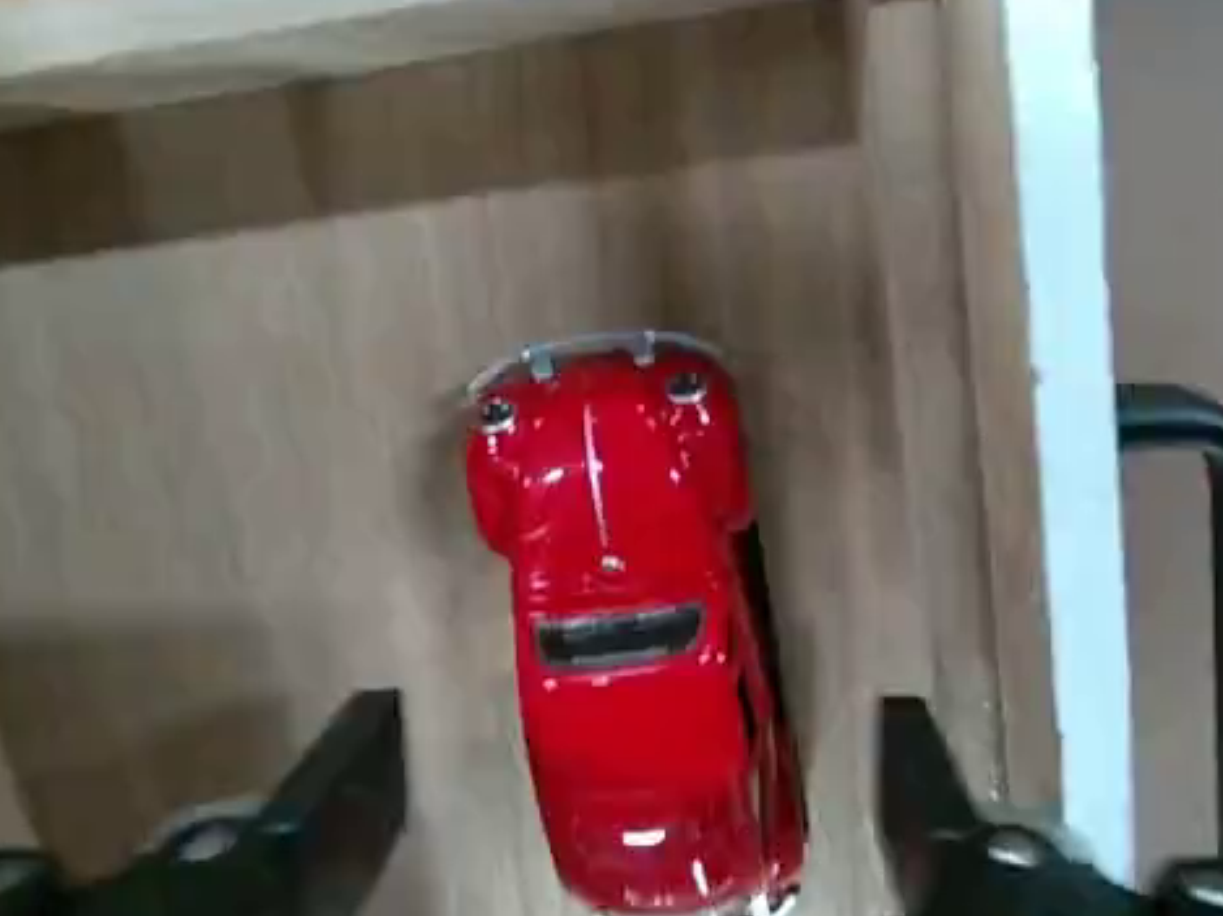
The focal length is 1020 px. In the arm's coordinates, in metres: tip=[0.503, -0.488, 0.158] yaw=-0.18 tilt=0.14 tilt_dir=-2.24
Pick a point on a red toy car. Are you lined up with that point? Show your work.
Red toy car: pixel (632, 658)
Where the gripper would land: (647, 726)
Gap right in the picture ≈ -0.001 m
Gap up in the picture ≈ 0.013 m
Picture right, in the arm's axes = (cos(yaw), sin(yaw)) = (cos(-0.18), sin(-0.18)) = (0.984, -0.179)
Picture up, in the arm's axes = (-sin(yaw), cos(yaw)) = (0.179, 0.984)
Move = gap right × picture right + gap up × picture up = -0.001 × (0.984, -0.179) + 0.013 × (0.179, 0.984) = (0.001, 0.013) m
Goal = tip + move = (0.503, -0.488) + (0.001, 0.013) = (0.504, -0.475) m
Distance to move = √(0.001² + 0.013²) = 0.013 m
Lined up (within 0.02 m)? 0.013 < 0.02, so yes
